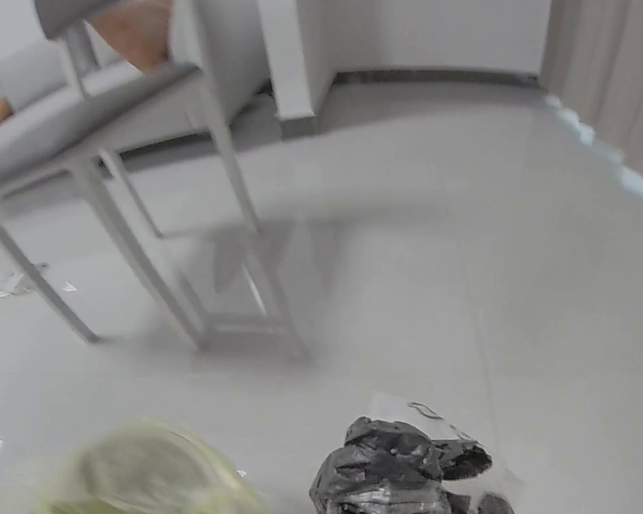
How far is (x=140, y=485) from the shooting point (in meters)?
0.280

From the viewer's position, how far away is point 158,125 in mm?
1339

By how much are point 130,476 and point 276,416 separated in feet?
0.922

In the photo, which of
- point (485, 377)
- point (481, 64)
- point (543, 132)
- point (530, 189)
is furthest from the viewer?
point (481, 64)

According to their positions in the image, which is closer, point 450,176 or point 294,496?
point 294,496

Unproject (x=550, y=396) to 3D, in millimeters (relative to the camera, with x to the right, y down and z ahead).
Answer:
(376, 210, 460)

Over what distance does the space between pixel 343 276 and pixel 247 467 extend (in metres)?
0.433

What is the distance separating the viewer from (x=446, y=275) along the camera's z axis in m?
0.709

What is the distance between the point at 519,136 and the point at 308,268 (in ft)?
3.389

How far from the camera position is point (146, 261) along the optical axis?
0.549m

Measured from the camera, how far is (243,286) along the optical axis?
0.786 meters

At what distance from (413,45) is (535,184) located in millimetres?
1162

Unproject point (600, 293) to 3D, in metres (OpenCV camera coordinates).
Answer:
(0.594, 0.042, 0.608)

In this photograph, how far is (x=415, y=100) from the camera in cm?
161.8

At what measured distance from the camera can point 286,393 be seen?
559mm

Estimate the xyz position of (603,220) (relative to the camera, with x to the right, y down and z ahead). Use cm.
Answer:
(76.2, -15.0, 79.8)

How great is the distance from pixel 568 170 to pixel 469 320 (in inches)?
31.27

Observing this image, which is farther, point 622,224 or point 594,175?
point 594,175

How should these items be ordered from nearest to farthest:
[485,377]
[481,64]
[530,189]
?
[485,377] → [530,189] → [481,64]

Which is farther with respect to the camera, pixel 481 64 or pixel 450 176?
pixel 481 64

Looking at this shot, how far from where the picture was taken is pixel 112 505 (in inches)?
10.74

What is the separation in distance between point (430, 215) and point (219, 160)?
0.864 m

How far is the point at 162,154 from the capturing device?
1606mm
